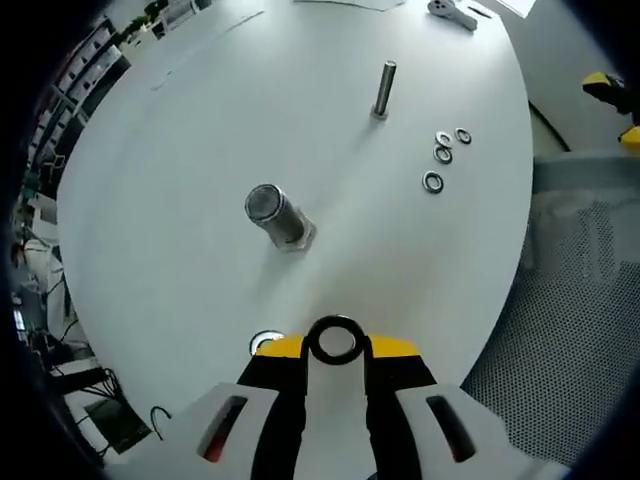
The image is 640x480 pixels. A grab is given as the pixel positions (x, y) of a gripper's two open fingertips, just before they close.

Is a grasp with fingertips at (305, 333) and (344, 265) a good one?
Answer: No

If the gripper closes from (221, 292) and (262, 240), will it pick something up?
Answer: No

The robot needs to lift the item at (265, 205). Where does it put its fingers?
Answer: [[258, 248], [307, 195]]

